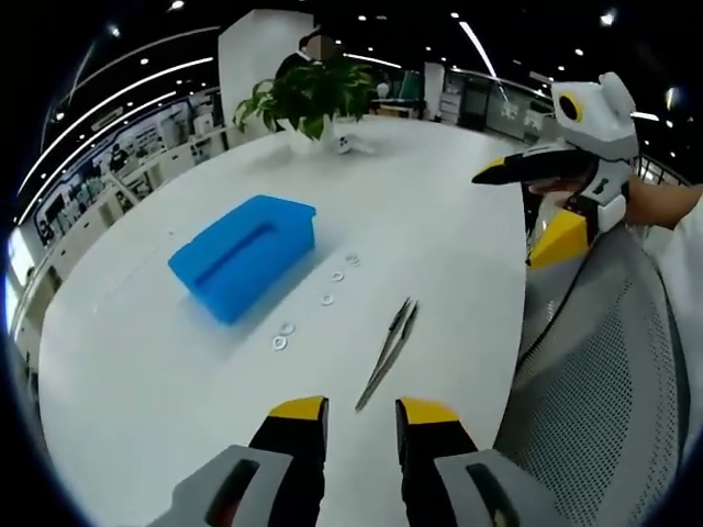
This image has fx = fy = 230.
camera depth of the spot at (389, 275)	26.4cm
the spot at (281, 320) range from camera	22.2cm
the spot at (236, 166)/the spot at (494, 433) closer to camera	the spot at (494, 433)
the spot at (191, 155) depth (from camera)	163.9cm
